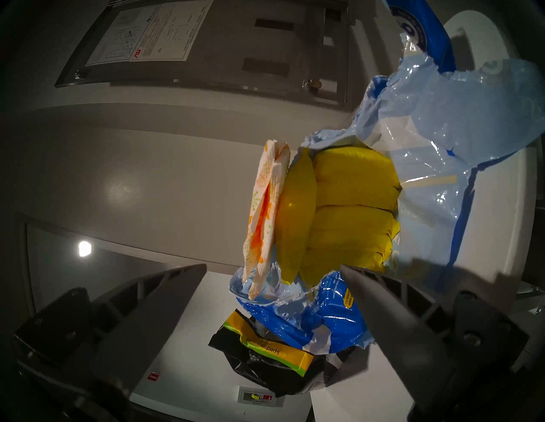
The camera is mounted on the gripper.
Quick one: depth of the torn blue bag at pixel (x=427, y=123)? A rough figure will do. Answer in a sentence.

Along the camera's viewing axis, the torn blue bag at pixel (x=427, y=123) is 110mm out.

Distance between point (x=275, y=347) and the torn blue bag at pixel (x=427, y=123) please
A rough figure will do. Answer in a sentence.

A straight line from point (x=275, y=347) to the torn blue bag at pixel (x=427, y=123) would be 202mm long.

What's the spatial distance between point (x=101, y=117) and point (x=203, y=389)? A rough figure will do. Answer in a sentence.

The vector from point (x=101, y=117) to point (x=203, y=389) has a length of 3430mm.

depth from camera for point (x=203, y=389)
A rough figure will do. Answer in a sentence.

Judging by eye, point (x=203, y=389) is 2504mm from the camera.

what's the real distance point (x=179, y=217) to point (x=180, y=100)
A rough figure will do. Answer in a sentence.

Going straight from point (x=179, y=217) to point (x=180, y=100) covers 424mm.

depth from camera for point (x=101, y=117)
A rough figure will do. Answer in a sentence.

In this image, the depth of point (x=101, y=117) is roughly 568mm.

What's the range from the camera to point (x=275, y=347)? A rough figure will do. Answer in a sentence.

Along the camera's viewing axis, point (x=275, y=347) is 170mm out.

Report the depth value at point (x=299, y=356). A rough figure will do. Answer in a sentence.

Point (x=299, y=356) is at a depth of 158mm.

